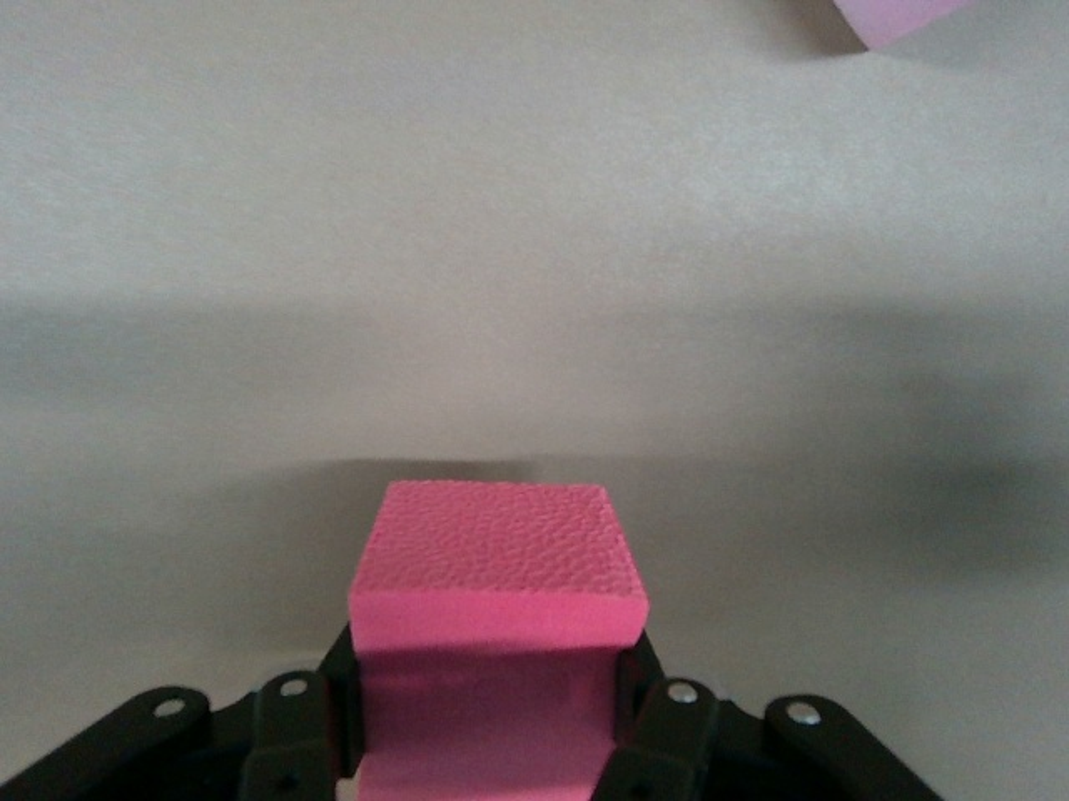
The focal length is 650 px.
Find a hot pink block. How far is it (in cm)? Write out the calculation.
Pixel: (498, 601)
Edges: (354, 641), (633, 641)
Apparent size = 633 − 354 = 279 px
Actual size ≈ 5.7 cm
Distance from the camera = focal length × actual size / apparent size = 650 × 5.7 / 279 = 13.3 cm
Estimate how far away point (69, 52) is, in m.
0.18
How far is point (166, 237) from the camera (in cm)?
19.9
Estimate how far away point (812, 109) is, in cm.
21.4
